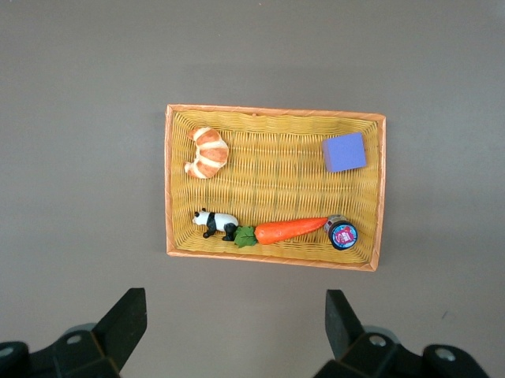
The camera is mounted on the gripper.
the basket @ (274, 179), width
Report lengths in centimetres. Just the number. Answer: 28.0
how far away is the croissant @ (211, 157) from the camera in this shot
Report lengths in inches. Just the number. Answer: 22.6
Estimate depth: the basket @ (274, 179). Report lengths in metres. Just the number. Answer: 0.616
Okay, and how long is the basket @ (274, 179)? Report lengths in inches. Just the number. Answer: 15.7
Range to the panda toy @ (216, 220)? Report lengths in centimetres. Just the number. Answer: 60.2
